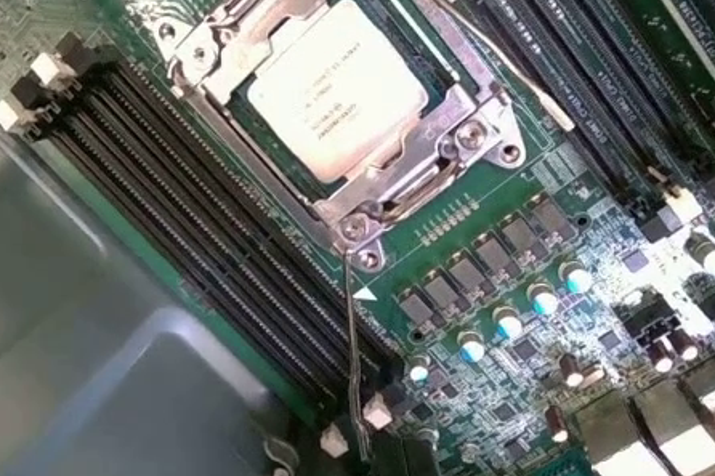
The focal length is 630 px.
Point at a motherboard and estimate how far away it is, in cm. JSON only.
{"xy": [547, 249], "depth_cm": 20.4}
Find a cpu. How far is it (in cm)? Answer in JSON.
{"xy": [334, 109], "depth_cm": 18.7}
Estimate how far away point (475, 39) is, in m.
0.182
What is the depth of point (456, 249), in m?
0.208
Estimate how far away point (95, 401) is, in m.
0.172
